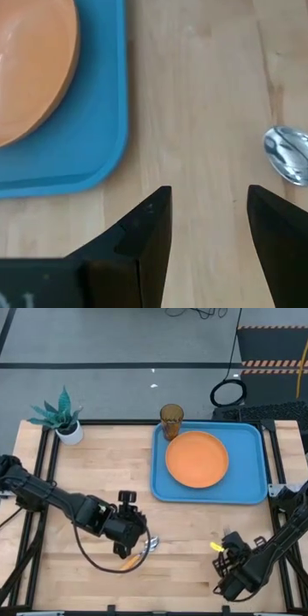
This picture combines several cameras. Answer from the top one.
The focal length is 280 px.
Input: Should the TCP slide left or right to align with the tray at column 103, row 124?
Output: Left
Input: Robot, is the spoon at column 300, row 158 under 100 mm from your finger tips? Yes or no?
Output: No
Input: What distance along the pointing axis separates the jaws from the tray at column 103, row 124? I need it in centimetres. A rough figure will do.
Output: 22 cm
